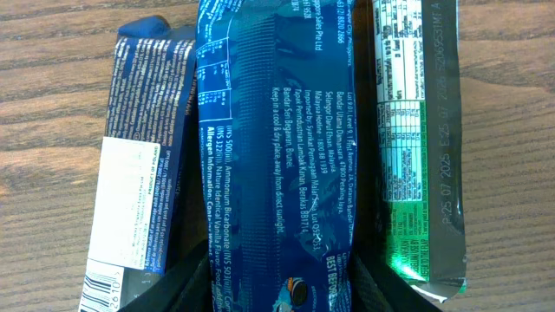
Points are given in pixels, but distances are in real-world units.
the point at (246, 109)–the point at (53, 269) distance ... 11 cm.
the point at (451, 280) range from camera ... 9 cm.
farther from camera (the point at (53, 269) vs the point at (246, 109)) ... The point at (53, 269).
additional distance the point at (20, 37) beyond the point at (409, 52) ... 2 cm.
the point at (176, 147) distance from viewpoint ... 9 cm.
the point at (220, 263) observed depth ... 8 cm.
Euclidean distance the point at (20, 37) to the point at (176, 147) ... 9 cm.
